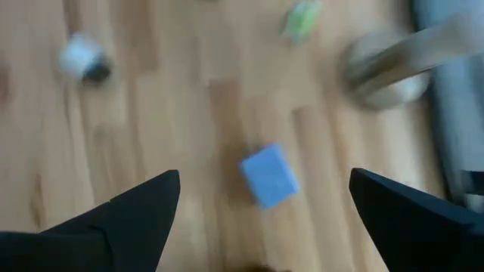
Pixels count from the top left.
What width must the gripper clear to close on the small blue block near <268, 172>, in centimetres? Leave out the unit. 4.6
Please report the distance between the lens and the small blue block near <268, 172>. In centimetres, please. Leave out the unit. 24.9
